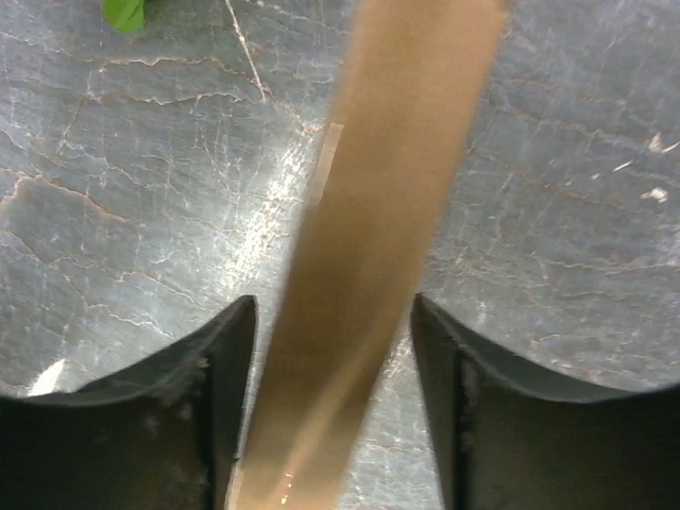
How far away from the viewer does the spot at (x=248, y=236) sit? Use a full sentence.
From where the picture was taken, the spot at (x=248, y=236) is about 24.9 cm away.

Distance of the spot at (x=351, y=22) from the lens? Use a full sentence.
Relative to the camera, the spot at (x=351, y=22) sits at a depth of 21.4 cm.

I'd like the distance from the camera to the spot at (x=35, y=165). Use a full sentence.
From the viewpoint of this photo, the spot at (x=35, y=165) is 26.3 cm away.

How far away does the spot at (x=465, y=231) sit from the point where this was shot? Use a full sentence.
From the lens, the spot at (x=465, y=231) is about 22.7 cm away.

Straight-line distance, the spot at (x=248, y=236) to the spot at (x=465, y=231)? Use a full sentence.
A string stretched from the spot at (x=248, y=236) to the spot at (x=465, y=231) would measure 12.6 cm.

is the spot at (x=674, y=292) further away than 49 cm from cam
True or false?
False

